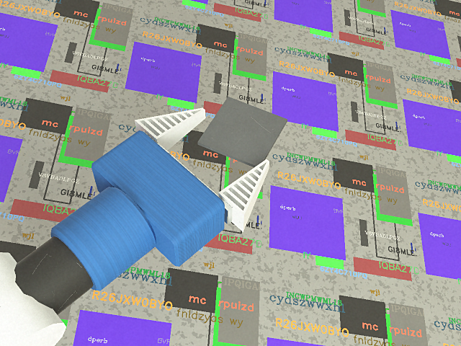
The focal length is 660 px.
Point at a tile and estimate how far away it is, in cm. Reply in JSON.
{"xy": [243, 132], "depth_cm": 63.0}
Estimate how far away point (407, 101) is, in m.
0.96
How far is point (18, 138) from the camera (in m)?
0.76
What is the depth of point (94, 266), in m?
0.53
